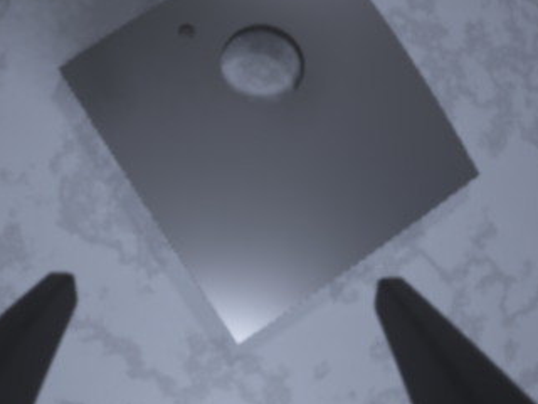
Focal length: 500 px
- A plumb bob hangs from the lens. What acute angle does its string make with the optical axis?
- approximately 8°
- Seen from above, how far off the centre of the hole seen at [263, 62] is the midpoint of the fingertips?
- approximately 10.1 centimetres
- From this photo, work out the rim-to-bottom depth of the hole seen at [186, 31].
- approximately 0.3 centimetres
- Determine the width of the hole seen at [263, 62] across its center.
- approximately 4.4 centimetres
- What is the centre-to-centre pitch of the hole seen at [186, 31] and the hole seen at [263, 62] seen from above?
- approximately 4.3 centimetres
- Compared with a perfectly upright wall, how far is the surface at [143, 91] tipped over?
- approximately 90°
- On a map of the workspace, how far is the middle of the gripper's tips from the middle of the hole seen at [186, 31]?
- approximately 11.5 centimetres
